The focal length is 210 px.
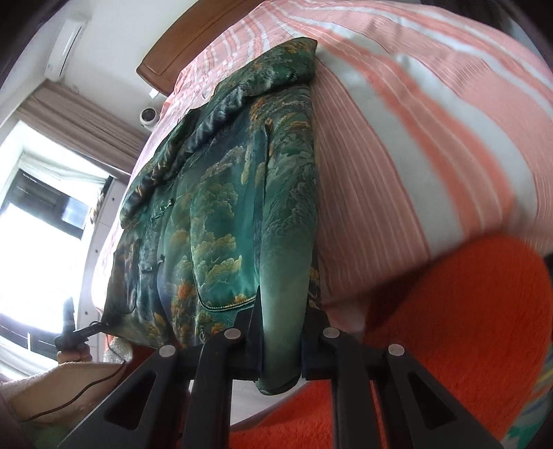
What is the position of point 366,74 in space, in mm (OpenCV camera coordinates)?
(103, -187, 177)

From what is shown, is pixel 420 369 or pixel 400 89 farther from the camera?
pixel 400 89

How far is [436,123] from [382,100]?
0.204 feet

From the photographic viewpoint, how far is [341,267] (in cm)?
14.3

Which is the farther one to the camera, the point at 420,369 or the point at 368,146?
the point at 368,146

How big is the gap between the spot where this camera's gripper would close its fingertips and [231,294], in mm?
42

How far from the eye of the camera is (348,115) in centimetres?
17.7

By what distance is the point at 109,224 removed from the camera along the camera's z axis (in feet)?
6.264

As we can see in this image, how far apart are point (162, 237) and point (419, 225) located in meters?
0.283

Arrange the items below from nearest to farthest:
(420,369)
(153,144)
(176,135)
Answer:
1. (420,369)
2. (176,135)
3. (153,144)

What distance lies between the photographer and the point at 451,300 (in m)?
0.094

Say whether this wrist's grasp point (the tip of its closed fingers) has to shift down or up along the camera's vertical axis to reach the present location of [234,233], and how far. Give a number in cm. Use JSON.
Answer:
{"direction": "up", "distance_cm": 3.9}

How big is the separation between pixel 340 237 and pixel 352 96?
15.7 centimetres

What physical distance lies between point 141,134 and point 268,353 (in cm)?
328.6

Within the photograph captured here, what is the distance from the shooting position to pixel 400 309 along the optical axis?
11.5 centimetres

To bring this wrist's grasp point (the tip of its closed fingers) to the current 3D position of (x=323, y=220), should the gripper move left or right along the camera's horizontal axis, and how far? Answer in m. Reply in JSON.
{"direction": "right", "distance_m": 0.034}

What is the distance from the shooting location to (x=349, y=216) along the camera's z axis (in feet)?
0.490

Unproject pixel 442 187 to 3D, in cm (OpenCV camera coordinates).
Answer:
(11.2, -3.4, 11.0)

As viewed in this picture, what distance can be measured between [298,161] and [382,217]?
0.070 metres

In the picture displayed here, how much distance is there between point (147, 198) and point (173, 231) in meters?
0.193

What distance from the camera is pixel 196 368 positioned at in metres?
0.062

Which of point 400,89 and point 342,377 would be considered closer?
point 342,377

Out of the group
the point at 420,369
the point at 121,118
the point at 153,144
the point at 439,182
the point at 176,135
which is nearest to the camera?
the point at 420,369

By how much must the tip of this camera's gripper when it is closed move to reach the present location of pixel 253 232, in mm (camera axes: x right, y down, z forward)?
(-18, -39, 26)

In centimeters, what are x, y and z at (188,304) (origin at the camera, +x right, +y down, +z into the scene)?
(-8.4, 6.5, 18.2)

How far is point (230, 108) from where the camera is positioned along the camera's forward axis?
248 mm

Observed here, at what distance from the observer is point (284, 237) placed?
0.101 m
